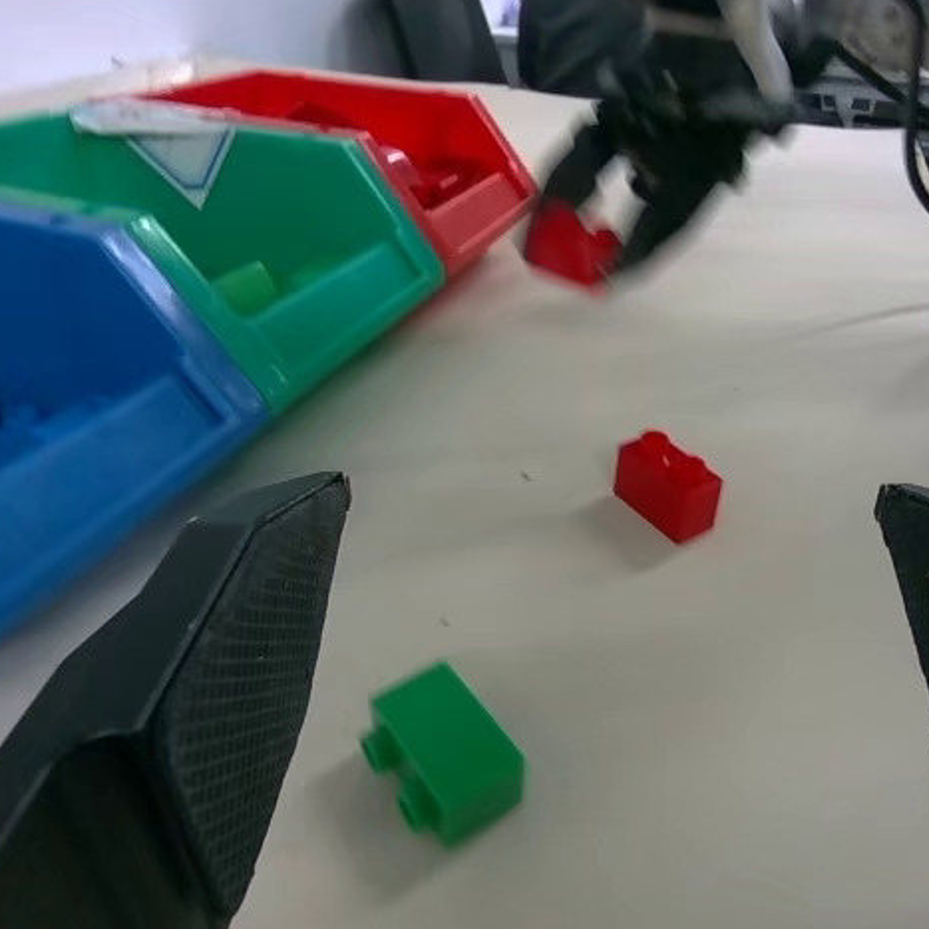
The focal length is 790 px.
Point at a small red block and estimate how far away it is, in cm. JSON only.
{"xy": [561, 247], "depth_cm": 31.9}
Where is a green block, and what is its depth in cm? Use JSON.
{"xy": [454, 760], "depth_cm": 14.9}
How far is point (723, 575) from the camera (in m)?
0.218
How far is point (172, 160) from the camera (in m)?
0.329
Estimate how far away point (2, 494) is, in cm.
16.2
